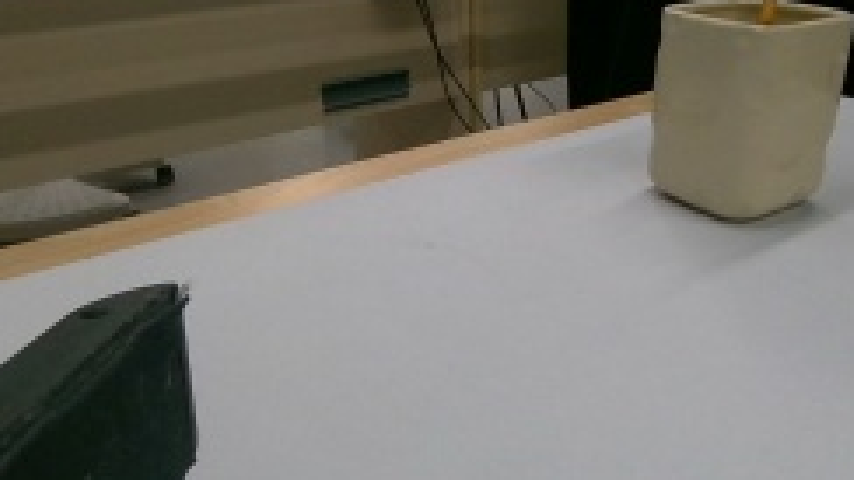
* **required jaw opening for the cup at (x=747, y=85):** 9.6 centimeters
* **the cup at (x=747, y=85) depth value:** 38.4 centimeters
